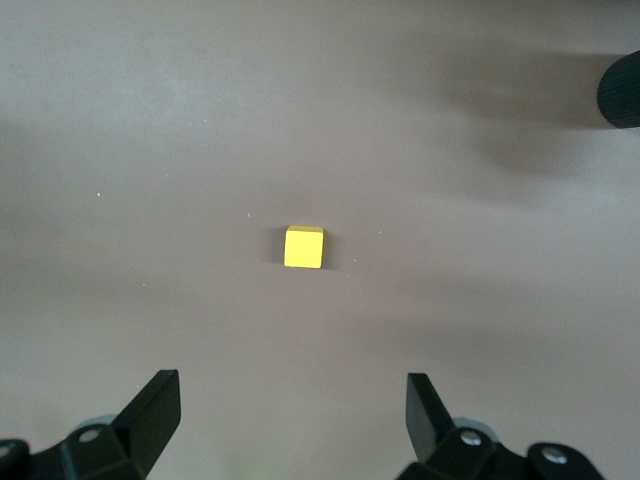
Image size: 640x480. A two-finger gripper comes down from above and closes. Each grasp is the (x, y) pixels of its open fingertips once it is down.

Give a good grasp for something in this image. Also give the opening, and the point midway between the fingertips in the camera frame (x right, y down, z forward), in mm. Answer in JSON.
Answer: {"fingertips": [[280, 243], [330, 246]], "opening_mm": 69, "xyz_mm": [-24, 5, 544]}

